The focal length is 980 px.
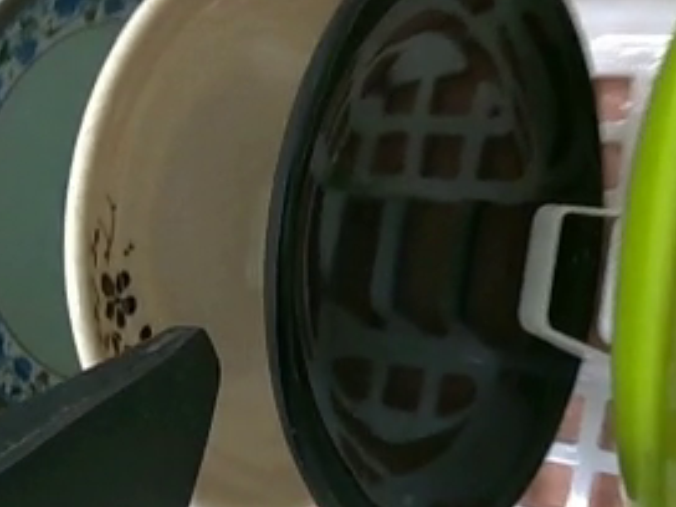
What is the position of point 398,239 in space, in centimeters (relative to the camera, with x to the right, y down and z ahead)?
(1.4, -0.3, 21.2)

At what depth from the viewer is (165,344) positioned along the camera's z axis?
0.473 feet

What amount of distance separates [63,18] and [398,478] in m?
0.145

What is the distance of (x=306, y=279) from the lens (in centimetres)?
18.6

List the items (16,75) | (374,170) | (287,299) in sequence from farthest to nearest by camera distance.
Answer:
1. (16,75)
2. (374,170)
3. (287,299)

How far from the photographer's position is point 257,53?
24.0cm

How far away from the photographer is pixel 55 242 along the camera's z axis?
0.904 feet

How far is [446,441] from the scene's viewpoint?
22.8cm

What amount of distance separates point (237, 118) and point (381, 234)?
53 mm

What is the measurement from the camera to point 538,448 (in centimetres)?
26.1

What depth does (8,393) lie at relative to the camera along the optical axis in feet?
0.850

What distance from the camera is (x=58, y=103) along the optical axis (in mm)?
270

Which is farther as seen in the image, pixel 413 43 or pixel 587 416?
pixel 587 416

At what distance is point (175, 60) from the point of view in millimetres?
220

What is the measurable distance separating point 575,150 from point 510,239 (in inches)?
1.46

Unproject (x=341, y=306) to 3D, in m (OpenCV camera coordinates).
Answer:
(0.001, 0.011, 0.196)

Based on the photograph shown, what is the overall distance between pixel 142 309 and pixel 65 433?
0.120 meters

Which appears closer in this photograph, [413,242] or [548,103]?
[413,242]

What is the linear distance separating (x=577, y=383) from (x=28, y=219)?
160 mm

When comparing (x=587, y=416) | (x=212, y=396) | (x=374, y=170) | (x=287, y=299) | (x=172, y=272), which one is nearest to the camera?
(x=212, y=396)

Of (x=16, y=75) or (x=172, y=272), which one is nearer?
(x=172, y=272)

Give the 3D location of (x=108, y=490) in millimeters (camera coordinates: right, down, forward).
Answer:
(-26, 28, 121)

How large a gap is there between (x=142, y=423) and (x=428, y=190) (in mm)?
106
